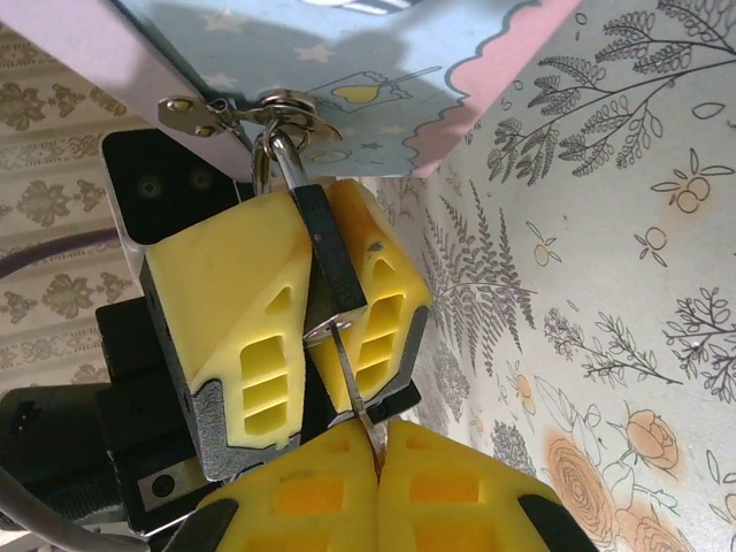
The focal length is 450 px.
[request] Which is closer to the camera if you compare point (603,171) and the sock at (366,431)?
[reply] I can't see the sock here.
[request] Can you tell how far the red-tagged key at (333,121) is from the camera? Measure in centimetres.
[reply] I can't tell, because I don't see any red-tagged key.
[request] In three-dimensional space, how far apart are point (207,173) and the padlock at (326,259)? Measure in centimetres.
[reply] around 10.2 cm
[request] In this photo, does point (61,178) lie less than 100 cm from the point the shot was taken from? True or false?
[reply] true
